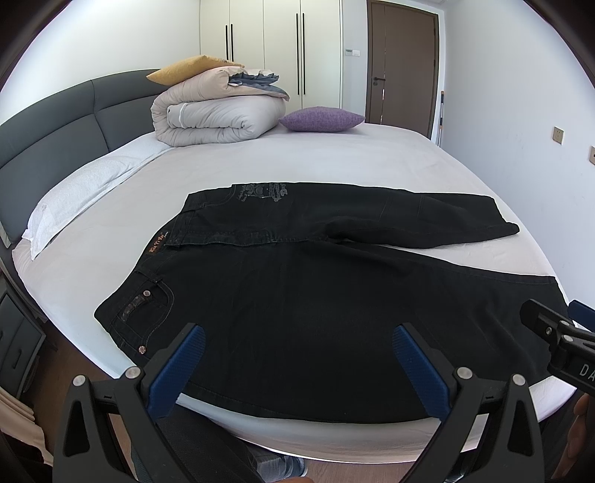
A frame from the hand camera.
camera depth of the surface at (322, 255) (centimetres):
30.8
the white bed at (298, 164) vs the surface at (444, 136) farther:
surface at (444, 136)
can see the purple cushion:
1
